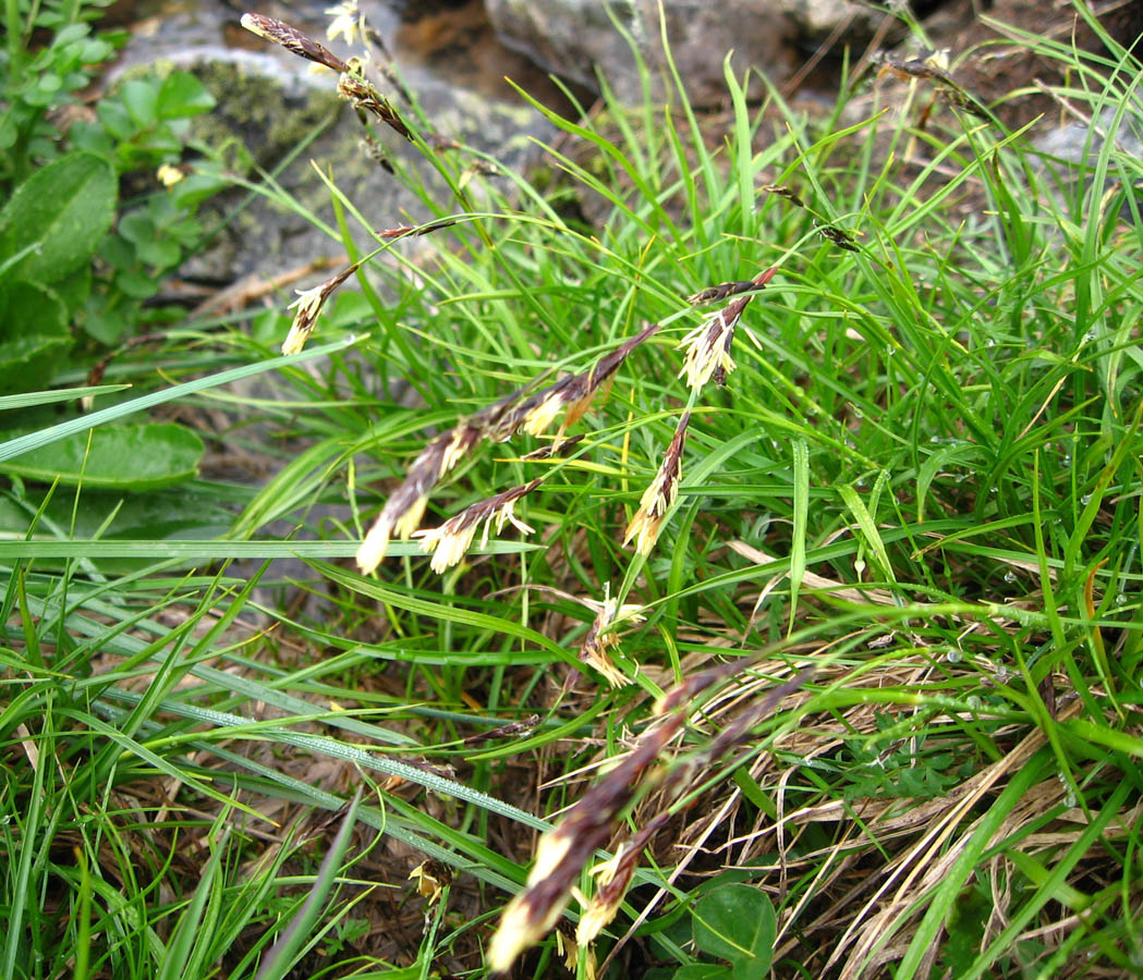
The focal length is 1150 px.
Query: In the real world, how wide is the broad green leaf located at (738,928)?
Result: 1.5cm
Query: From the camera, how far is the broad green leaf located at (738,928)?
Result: 17.7cm
